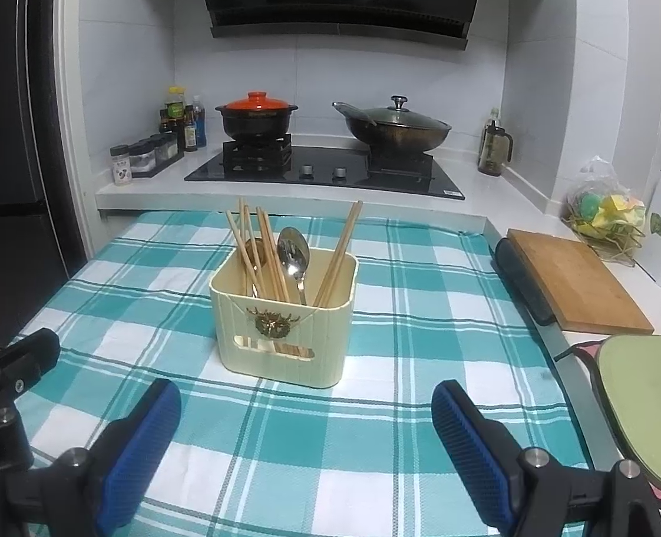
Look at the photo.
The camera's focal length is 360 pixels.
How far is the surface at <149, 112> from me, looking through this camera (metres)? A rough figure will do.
1.04 m.
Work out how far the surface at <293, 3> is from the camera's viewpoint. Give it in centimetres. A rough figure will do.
92 cm.
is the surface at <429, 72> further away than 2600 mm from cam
Nope.
